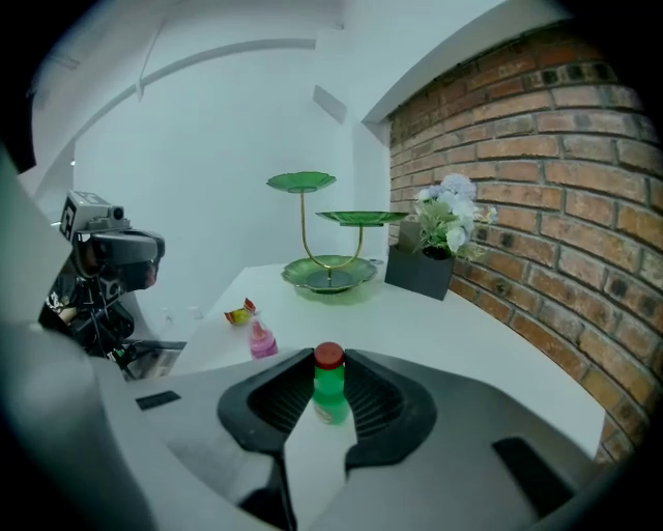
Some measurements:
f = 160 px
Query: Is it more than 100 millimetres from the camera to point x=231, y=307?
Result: yes
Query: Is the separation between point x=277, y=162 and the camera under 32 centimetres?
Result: no
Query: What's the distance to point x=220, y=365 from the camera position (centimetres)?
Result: 17.6 centimetres.
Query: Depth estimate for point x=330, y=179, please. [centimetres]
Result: It's 33.6 centimetres away.
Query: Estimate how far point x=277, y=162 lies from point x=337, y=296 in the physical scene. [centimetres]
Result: roughly 78.4 centimetres
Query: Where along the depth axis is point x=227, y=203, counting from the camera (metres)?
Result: The camera is 0.723 metres from point x=227, y=203.
